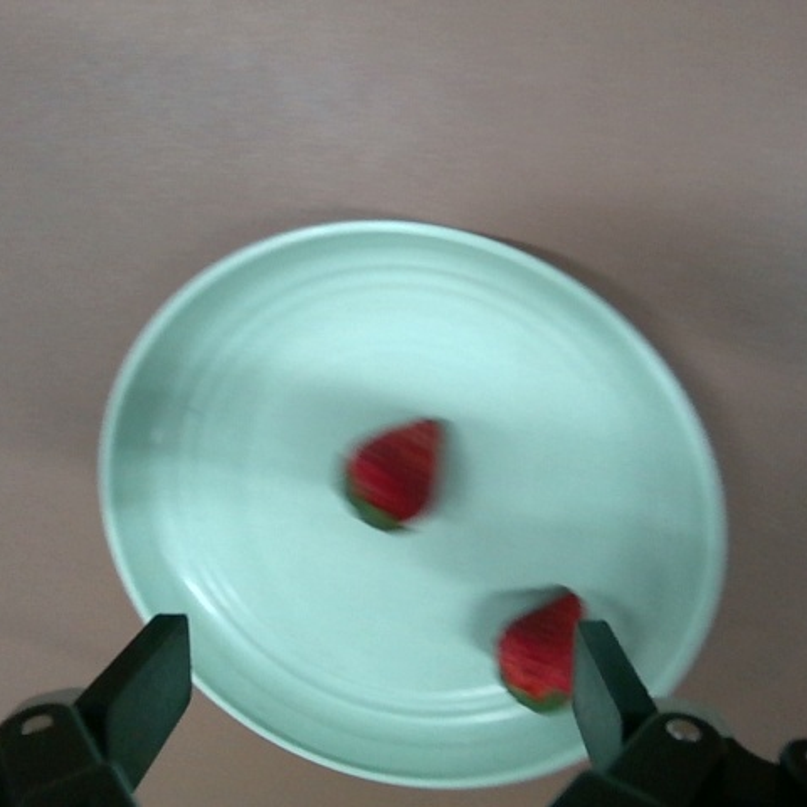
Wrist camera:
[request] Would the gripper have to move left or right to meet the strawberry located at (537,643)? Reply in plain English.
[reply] Going by the photo, right.
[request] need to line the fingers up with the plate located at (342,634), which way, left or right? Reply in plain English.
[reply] Pretty sure it's left.
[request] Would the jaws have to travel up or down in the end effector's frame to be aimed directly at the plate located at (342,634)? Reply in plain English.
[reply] It's down in the gripper's frame.
